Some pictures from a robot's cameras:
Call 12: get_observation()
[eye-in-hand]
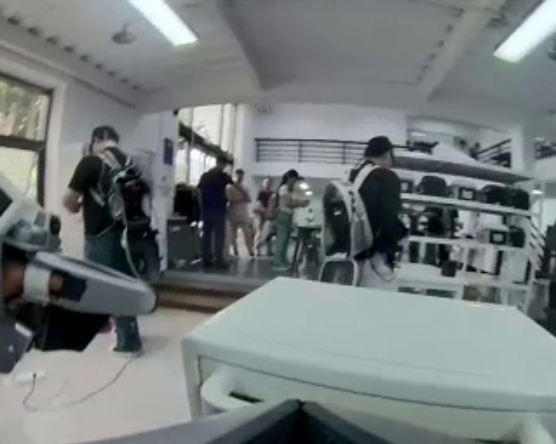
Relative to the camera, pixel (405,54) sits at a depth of 2.37 m.
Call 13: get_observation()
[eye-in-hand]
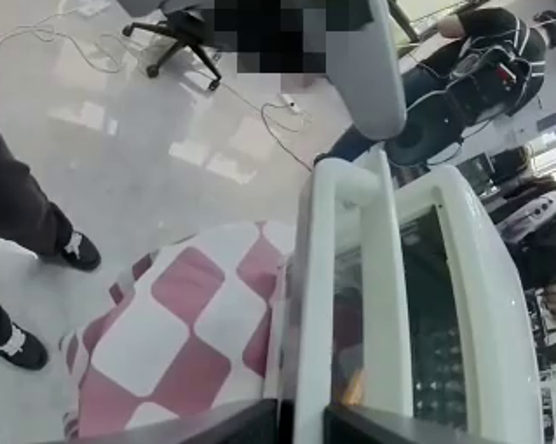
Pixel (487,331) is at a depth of 0.11 m.
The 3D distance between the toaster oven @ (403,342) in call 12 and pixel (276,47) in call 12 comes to 3.02 m.
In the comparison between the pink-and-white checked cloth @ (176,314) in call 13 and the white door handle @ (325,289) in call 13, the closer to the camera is the white door handle.
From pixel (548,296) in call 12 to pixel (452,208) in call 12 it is 1.70 m.
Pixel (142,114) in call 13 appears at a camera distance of 1.25 m.
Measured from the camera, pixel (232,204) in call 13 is 1.35 m away.
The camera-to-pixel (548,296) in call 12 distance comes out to 2.11 m.
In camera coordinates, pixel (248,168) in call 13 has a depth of 1.54 m.
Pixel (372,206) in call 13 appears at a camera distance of 0.16 m.
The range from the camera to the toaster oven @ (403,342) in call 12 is 0.22 m.
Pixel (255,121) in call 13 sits 1.78 m from the camera.
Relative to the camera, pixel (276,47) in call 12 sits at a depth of 2.54 m.
